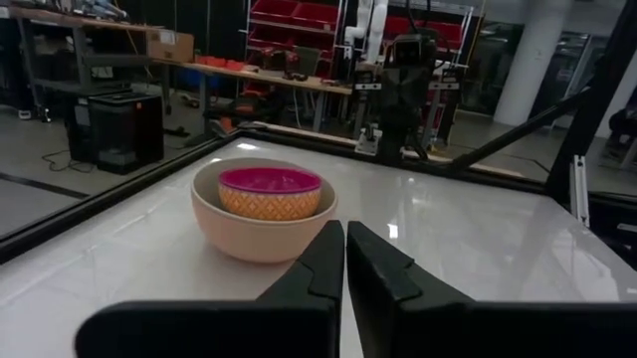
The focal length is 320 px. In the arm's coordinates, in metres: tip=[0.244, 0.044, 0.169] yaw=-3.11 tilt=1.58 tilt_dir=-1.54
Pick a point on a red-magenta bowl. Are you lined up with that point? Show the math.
Red-magenta bowl: at (269, 179)
Going straight down, the gripper lands: below the picture
Error right in the picture ≈ -0.065 m
Error up in the picture ≈ 0.293 m
Picture right, in the arm's axes = (cos(yaw), sin(yaw)) = (cos(-3.11), sin(-3.11)) = (-1.000, -0.032)
Picture up, in the arm's axes = (-sin(yaw), cos(yaw)) = (0.032, -1.000)
Move = error right × picture right + error up × picture up = -0.065 × (-1.000, -0.032) + 0.293 × (0.032, -1.000) = (0.074, -0.291) m
Target = tip + move = (0.244, 0.044) + (0.074, -0.291) = (0.318, -0.247) m
Length of the move = √(0.074² + (-0.291)²) = 0.300 m
Lined up (within 0.02 m)? 0.300 ≥ 0.02, so no
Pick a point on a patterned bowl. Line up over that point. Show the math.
Patterned bowl: at (269, 203)
Going straight down, the gripper lands: below the picture
Error right in the picture ≈ -0.053 m
Error up in the picture ≈ 0.219 m
Picture right, in the arm's axes = (cos(yaw), sin(yaw)) = (cos(-3.11), sin(-3.11)) = (-1.000, -0.032)
Picture up, in the arm's axes = (-sin(yaw), cos(yaw)) = (0.032, -1.000)
Move = error right × picture right + error up × picture up = -0.053 × (-1.000, -0.032) + 0.219 × (0.032, -1.000) = (0.060, -0.217) m
Target = tip + move = (0.244, 0.044) + (0.060, -0.217) = (0.304, -0.173) m
Length of the move = √(0.060² + (-0.217)²) = 0.225 m
Lined up already (within 0.02 m)? 0.225 ≥ 0.02, so no
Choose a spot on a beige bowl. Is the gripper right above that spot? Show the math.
Beige bowl: at (261, 231)
Going straight down, the gripper lands: below the picture
Error right in the picture ≈ -0.055 m
Error up in the picture ≈ 0.191 m
Picture right, in the arm's axes = (cos(yaw), sin(yaw)) = (cos(-3.11), sin(-3.11)) = (-1.000, -0.032)
Picture up, in the arm's axes = (-sin(yaw), cos(yaw)) = (0.032, -1.000)
Move = error right × picture right + error up × picture up = -0.055 × (-1.000, -0.032) + 0.191 × (0.032, -1.000) = (0.061, -0.189) m
Target = tip + move = (0.244, 0.044) + (0.061, -0.189) = (0.305, -0.145) m
Length of the move = √(0.061² + (-0.189)²) = 0.199 m
Lined up (within 0.02 m)? 0.199 ≥ 0.02, so no
